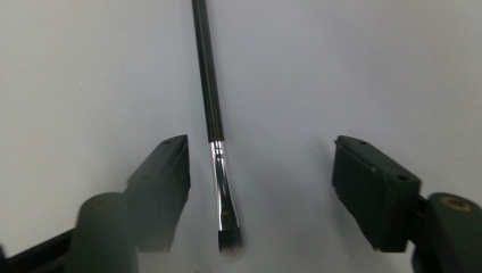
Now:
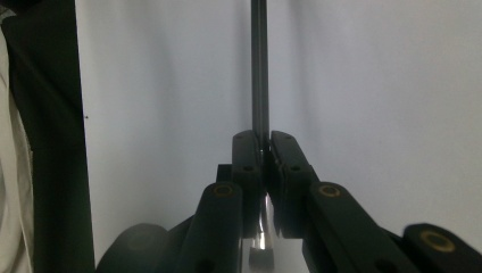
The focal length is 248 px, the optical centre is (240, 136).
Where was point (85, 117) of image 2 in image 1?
out of view
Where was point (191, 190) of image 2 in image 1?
[78, 203]
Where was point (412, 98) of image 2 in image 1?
[274, 13]
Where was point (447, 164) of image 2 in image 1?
[334, 65]
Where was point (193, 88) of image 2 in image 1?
[49, 93]
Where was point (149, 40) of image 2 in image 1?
out of view
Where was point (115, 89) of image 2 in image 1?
out of view
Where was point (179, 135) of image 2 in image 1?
[48, 149]
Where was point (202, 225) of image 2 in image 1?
on the gripper
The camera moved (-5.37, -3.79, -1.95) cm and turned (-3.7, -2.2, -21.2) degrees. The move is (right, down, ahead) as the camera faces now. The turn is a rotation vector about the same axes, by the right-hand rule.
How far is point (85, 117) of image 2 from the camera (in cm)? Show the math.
Same point in image 1: out of view, so can't triangulate
Depth: about 15.9 cm
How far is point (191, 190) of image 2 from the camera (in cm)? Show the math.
Same point in image 1: (78, 203)
Lens distortion: small
Without the rotation = (78, 203) rotated by (3.7, 2.2, 21.2) degrees = (82, 126)
Shift in x = 82 - 191 = -109 px
Pixels from centre = 82 - 240 = -158 px
Depth = (focal length * move right - pixels from centre * move ahead) / shift = (248 * (-5.37) - (-158) * (-1.95)) / (-109) = (-1331.76 - 308.1) / (-109) = -1639.86 / (-109) = 15.0 cm
